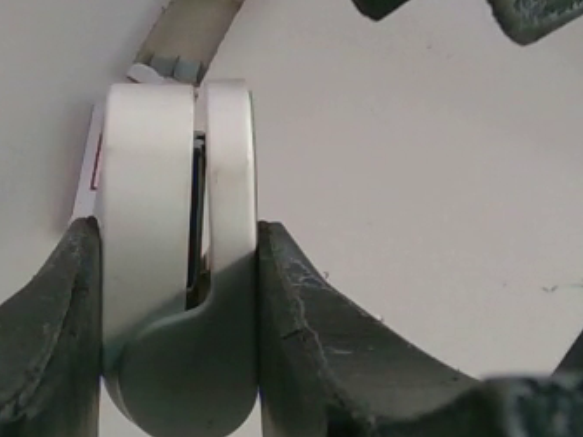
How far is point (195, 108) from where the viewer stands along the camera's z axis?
130mm

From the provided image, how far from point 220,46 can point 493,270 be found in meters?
0.17

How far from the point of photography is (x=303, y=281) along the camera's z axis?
113 mm

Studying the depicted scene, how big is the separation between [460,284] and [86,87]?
205 mm

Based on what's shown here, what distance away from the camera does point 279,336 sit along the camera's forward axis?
0.11 m

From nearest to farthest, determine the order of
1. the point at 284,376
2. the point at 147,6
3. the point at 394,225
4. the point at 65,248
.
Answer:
the point at 284,376 < the point at 65,248 < the point at 394,225 < the point at 147,6

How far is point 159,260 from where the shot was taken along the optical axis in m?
0.13

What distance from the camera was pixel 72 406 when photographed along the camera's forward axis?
0.321ft

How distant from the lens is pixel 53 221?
1.123ft

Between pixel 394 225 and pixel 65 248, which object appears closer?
pixel 65 248

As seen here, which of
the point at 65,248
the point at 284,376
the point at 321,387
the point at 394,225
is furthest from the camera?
the point at 394,225

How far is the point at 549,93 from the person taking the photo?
40.5 cm

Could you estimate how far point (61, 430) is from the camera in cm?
9.1

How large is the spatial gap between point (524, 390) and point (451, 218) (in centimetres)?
33.2

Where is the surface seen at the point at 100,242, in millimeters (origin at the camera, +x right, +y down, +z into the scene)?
(-34, 4, 130)

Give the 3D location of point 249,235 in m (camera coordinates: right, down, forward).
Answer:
(-0.008, 0.003, 0.131)

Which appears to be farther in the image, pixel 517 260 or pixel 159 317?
pixel 517 260

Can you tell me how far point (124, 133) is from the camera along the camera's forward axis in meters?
0.13

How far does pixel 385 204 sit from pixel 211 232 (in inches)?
9.65

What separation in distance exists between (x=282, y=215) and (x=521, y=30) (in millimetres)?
251

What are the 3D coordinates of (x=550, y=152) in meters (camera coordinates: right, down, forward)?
(0.127, -0.034, 0.391)

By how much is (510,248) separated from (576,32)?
0.14m

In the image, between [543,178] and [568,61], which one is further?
[568,61]
